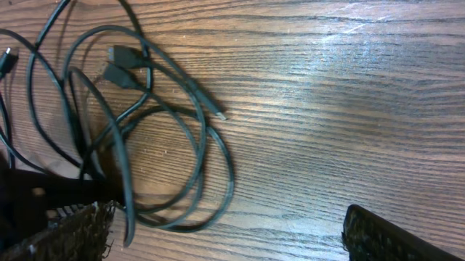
fingertips → the black plug at (117, 75):
0.165 metres
tool-frame planar gripper move to the small plug at (126, 57):
left by 0.087 metres, up by 0.045 metres
remaining stroke from the jaw tips to the small plug at (126, 57):
0.129 metres
